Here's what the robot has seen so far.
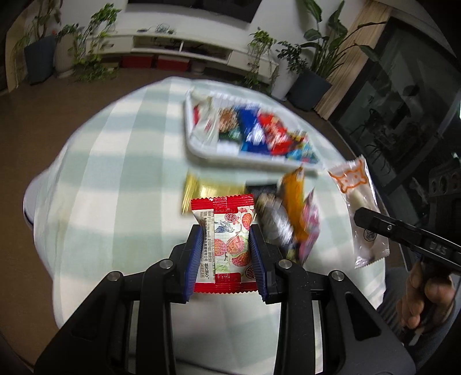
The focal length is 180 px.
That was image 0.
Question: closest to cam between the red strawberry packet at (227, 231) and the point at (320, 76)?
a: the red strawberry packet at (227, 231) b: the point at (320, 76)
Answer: a

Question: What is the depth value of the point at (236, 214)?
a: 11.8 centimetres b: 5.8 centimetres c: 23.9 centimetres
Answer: a

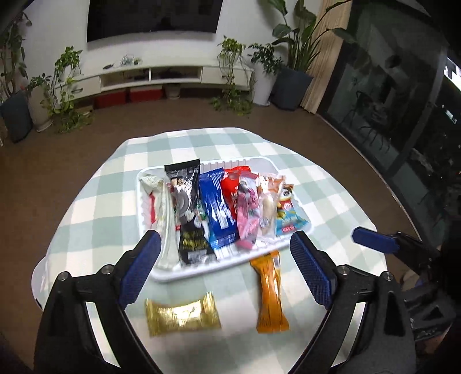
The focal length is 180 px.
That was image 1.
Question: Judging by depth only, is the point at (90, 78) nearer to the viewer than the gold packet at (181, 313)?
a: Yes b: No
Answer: b

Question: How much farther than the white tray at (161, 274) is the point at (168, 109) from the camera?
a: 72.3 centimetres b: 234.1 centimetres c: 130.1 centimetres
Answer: c

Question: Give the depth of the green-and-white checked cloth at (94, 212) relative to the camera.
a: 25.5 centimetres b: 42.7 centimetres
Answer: a

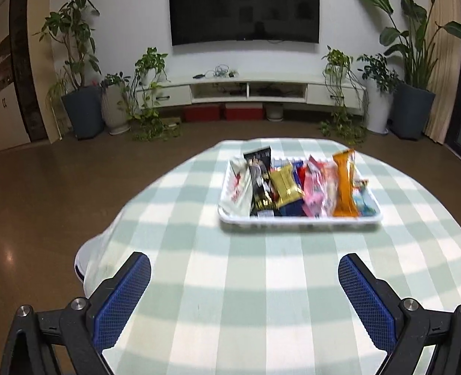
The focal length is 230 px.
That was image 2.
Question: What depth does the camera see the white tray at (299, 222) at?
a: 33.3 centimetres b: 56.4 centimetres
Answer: a

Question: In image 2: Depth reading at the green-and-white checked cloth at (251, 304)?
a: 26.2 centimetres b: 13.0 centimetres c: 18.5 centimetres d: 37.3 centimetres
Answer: a

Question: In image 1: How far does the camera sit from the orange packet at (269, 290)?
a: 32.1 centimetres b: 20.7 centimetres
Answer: b

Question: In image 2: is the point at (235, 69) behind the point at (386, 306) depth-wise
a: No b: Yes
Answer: b

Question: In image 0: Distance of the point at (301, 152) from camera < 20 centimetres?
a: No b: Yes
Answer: a

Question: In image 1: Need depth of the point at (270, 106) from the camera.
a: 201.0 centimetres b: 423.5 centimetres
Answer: a

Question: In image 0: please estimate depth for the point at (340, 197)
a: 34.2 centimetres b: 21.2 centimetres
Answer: a

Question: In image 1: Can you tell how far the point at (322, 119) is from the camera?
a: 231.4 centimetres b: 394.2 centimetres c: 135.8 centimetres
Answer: a

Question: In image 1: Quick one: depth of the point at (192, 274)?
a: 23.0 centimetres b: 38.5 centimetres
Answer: a

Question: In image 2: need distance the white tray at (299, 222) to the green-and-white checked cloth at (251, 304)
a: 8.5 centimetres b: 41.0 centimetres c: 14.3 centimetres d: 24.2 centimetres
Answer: c

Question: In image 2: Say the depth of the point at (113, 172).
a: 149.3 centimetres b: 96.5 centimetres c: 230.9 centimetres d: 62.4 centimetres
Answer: a

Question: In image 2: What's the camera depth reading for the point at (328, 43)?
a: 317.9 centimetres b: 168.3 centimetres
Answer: b

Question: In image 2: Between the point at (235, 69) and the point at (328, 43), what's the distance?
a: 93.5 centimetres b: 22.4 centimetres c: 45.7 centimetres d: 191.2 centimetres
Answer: a

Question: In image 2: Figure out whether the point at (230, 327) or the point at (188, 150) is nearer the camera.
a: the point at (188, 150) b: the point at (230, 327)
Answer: b

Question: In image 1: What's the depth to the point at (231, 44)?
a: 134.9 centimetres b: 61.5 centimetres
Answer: a

